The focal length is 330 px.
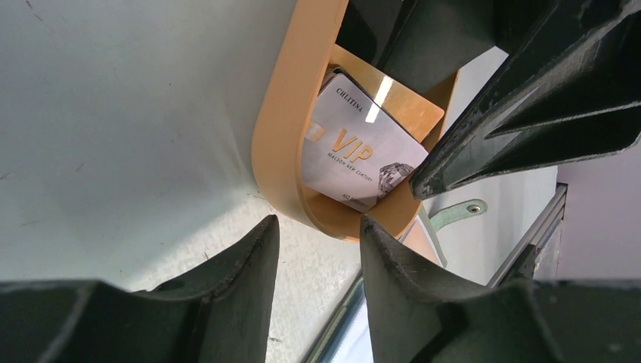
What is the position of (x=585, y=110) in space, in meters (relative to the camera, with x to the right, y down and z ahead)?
(0.088, -0.024, 0.108)

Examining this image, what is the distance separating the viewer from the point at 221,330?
2.40 inches

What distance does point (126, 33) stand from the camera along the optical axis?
0.117 metres

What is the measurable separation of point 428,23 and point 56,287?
0.521 feet

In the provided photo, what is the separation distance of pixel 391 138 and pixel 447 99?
0.053m

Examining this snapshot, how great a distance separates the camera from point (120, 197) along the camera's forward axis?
0.407 feet

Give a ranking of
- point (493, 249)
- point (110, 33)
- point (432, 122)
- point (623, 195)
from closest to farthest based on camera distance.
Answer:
point (110, 33) < point (432, 122) < point (493, 249) < point (623, 195)

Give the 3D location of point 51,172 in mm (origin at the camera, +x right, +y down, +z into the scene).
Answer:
(-92, -3, 109)

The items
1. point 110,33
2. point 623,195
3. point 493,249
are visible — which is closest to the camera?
point 110,33

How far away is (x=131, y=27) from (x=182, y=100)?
3.0 centimetres

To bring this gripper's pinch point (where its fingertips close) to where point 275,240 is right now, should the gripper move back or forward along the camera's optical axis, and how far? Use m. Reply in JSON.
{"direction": "back", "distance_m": 0.024}

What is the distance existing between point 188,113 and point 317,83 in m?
0.057

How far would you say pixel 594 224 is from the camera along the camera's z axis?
0.647 meters

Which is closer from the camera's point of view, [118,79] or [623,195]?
[118,79]

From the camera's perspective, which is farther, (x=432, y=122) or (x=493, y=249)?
(x=493, y=249)

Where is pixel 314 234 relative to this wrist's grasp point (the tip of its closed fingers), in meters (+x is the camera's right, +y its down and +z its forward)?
(-0.003, 0.013, 0.048)

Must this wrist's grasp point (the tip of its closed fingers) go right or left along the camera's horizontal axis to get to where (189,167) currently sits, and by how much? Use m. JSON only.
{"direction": "left", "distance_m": 0.056}

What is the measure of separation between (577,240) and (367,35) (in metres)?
0.762

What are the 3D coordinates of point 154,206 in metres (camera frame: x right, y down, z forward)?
(-0.069, 0.010, 0.133)

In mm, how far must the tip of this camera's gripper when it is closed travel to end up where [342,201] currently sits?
41

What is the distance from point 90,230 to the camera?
0.119 metres

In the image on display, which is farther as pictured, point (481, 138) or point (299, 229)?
point (299, 229)

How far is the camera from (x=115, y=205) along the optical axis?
0.404ft

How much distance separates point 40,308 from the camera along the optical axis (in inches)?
1.25

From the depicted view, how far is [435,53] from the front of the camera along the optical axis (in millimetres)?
158

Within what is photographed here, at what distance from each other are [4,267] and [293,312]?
136 millimetres

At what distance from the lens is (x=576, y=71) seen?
0.347ft
